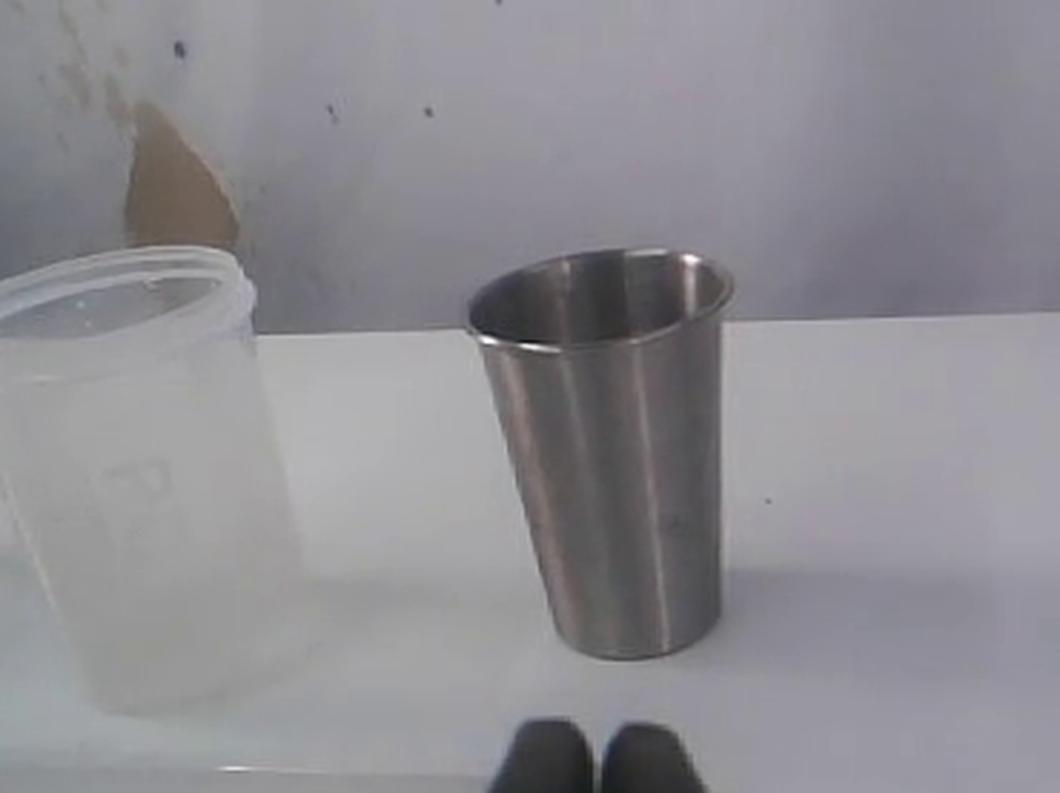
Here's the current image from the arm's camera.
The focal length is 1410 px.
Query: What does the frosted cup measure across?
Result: about 9.0 centimeters
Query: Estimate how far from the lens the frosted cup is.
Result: about 44.6 centimeters
